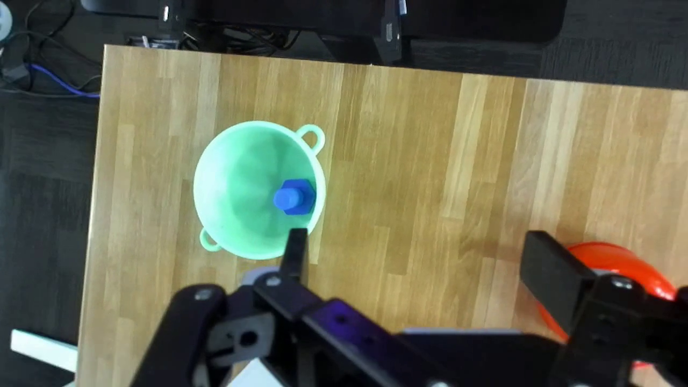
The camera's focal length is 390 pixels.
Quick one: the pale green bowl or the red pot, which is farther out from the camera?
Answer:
pale green bowl
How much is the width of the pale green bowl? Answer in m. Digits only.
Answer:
0.159
